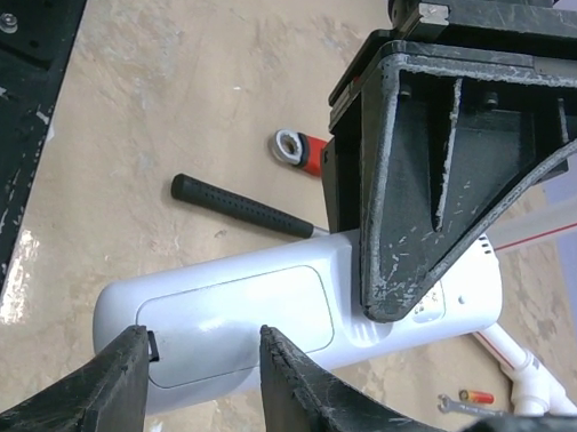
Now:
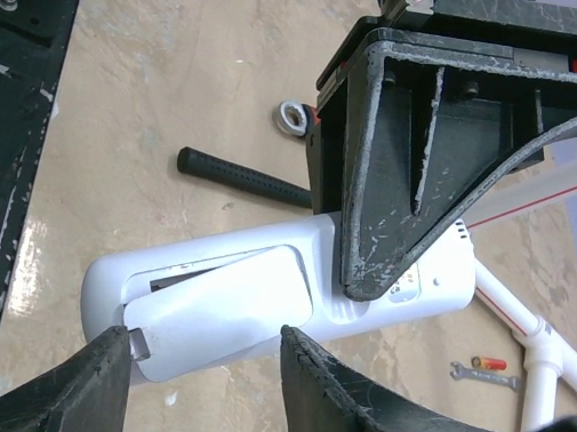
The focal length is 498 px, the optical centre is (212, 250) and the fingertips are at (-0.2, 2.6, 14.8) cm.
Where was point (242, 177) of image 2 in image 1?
[236, 205]
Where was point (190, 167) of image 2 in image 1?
[184, 194]
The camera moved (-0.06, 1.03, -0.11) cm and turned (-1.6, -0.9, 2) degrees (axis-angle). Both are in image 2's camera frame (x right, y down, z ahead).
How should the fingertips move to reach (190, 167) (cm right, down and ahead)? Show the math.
In image 1: (184, 194)
Lens distortion: small
Corrected for the turn = (184, 194) rotated by (1.6, 0.9, -2) degrees = (190, 181)
Disparity in y = 181 - 167 = 14 px
Pixels from centre = 181 - 250 = -69 px
Depth = (focal length × move down - pixels from centre × move ahead) / disparity = (498 × 1.03 - (-69) × (-0.11)) / 14 = (512.94 - 7.59) / 14 = 505.35 / 14 = 36.1 cm
Right of the camera = (x - centre x) × depth / focal length = (190 - 212) × 36.1 / 498 = -1.6 cm
Down from the camera = (y - centre y) × depth / focal length = (167 - 250) × 36.1 / 498 = -6.0 cm
Offset = (right, down, depth) - fingertips = (-1.6, -6.0, 36.1) - (-0.2, 2.6, 14.8) = (-1.4, -8.6, 21.3) cm
Between the fingers? no
